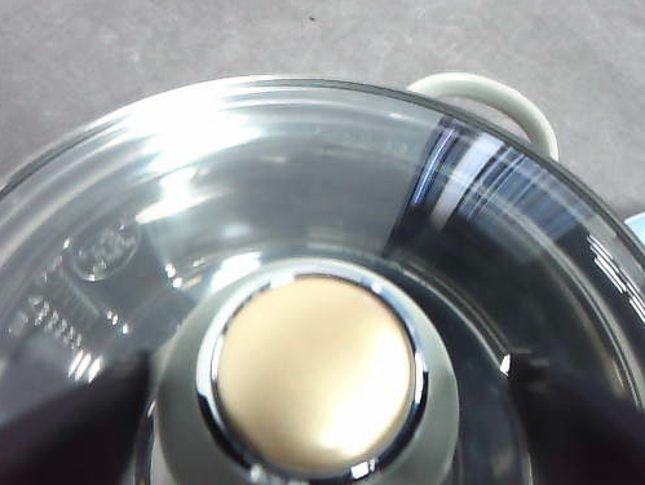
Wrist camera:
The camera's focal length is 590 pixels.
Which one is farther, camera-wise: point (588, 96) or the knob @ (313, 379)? I'd go with point (588, 96).
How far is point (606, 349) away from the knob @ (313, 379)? About 128 mm apart.
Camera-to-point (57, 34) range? Somewhere near 398 mm.
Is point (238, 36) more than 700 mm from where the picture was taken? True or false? false
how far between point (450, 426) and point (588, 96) 334 mm or so.
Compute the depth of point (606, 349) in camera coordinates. Maybe 198 mm.
